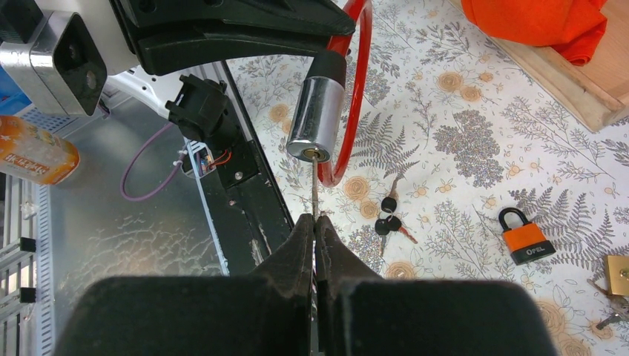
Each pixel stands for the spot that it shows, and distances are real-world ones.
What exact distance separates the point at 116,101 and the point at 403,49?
653 mm

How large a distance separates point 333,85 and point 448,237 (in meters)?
0.350

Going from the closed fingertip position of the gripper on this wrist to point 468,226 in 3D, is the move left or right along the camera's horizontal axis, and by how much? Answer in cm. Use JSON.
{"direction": "right", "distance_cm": 21.0}

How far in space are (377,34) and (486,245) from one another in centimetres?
42.3

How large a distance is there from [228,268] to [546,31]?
0.573 metres

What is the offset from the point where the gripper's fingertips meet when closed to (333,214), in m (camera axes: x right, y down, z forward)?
(0.026, 0.033, 0.353)

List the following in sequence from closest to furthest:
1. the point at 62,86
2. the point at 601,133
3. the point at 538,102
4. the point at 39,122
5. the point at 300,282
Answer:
the point at 300,282, the point at 62,86, the point at 601,133, the point at 538,102, the point at 39,122

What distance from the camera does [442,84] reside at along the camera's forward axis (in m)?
0.532

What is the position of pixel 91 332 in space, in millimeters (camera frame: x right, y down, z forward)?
(-22, 15, 31)

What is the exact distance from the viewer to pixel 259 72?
655mm

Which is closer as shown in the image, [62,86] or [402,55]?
[62,86]

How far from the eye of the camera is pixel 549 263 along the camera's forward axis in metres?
0.401

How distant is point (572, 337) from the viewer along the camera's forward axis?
1.209ft

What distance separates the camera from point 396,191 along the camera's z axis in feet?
1.602

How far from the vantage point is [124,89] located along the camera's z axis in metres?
0.470

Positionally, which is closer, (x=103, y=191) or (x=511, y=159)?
(x=511, y=159)

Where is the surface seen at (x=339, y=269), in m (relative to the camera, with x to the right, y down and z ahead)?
(0.006, 0.023, 0.084)

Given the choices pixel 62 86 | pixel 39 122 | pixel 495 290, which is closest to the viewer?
pixel 495 290

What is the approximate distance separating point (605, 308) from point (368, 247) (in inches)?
11.19

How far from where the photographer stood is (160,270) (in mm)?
549

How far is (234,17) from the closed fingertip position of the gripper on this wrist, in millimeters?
124

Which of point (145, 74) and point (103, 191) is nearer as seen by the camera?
point (145, 74)

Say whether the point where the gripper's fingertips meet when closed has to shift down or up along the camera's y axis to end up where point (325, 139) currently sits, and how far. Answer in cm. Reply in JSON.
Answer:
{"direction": "up", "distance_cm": 3.9}

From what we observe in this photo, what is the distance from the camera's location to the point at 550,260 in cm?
40.1

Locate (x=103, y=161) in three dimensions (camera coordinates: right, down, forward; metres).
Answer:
(-0.462, -0.044, 0.686)

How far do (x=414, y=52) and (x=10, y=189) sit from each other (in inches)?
36.94

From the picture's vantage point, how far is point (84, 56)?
0.171m
